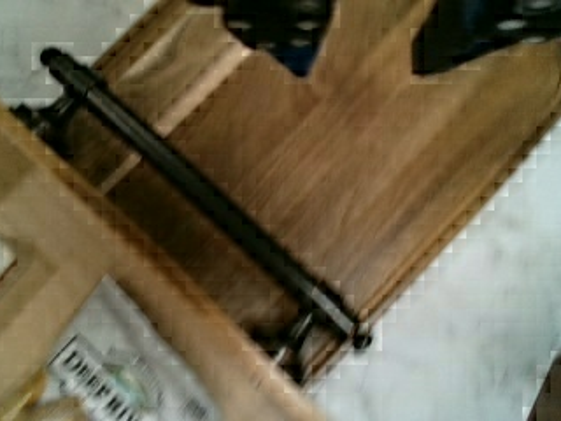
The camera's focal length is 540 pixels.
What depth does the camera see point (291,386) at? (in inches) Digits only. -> 12.5
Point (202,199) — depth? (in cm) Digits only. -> 36.4
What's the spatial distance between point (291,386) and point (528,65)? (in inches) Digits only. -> 13.0
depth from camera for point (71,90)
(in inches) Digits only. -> 14.7
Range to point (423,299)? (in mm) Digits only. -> 435
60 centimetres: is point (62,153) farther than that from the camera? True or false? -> false
